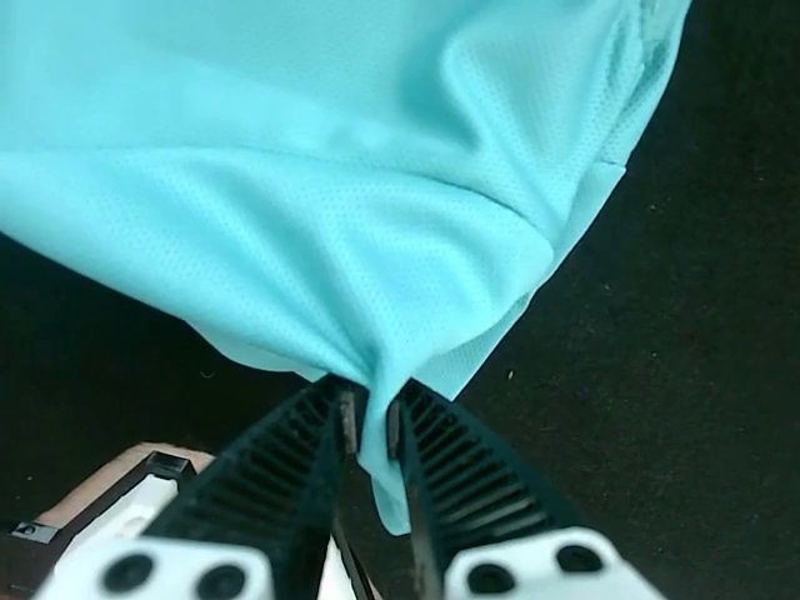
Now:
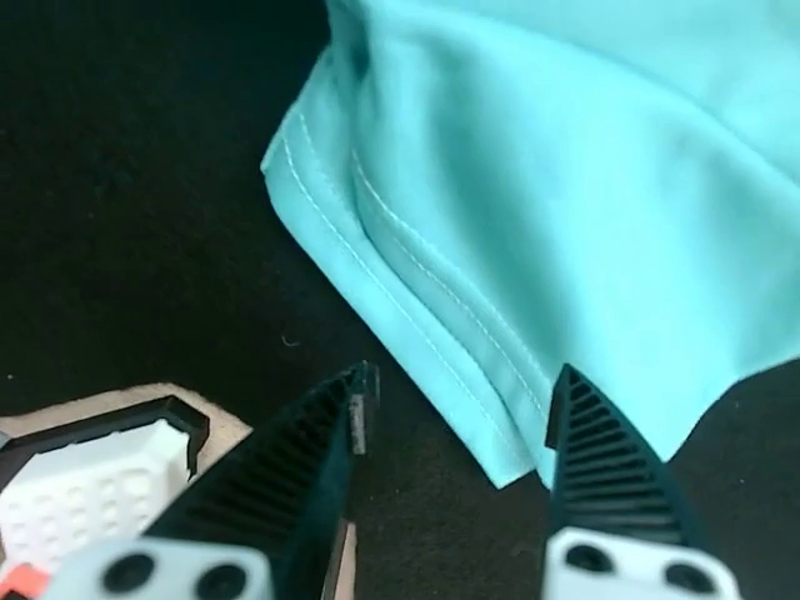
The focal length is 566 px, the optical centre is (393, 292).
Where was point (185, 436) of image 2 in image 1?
[172, 482]
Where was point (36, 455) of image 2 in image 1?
[75, 536]
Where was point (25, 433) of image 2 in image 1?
[67, 521]
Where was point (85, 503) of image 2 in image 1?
hidden
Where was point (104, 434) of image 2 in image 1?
[114, 501]
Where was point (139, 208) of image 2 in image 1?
[51, 313]
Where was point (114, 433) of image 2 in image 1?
[120, 497]
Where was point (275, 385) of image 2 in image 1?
[221, 414]
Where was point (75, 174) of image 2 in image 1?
out of view
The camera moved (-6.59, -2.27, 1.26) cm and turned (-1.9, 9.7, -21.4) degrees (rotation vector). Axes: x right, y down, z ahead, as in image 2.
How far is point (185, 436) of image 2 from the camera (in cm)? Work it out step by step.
Match in image 1: (172, 482)
Lens distortion: small
Corrected for the turn = (172, 482) rotated by (1.9, -9.7, 21.4) degrees = (-1, 359)
Disparity in x = -1 − 185 = -186 px
Pixels from centre = -1 − 393 = -394 px
Depth = (focal length × move right − pixels from centre × move ahead) ÷ disparity = (566 × (-6.59) − (-394) × 1.26) ÷ (-186) = (-3729.94 − (-496.44)) ÷ (-186) = -3233.5 ÷ (-186) = 17.4 cm
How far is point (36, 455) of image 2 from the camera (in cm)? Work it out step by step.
Match in image 1: (75, 536)
Lens distortion: small
Corrected for the turn = (75, 536) rotated by (1.9, -9.7, 21.4) degrees = (-136, 378)
Disparity in x = -136 − 36 = -172 px
Pixels from centre = -136 − 393 = -529 px
Depth = (focal length × move right − pixels from centre × move ahead) ÷ disparity = (566 × (-6.59) − (-529) × 1.26) ÷ (-172) = (-3729.94 − (-666.54)) ÷ (-172) = -3063.4 ÷ (-172) = 17.8 cm
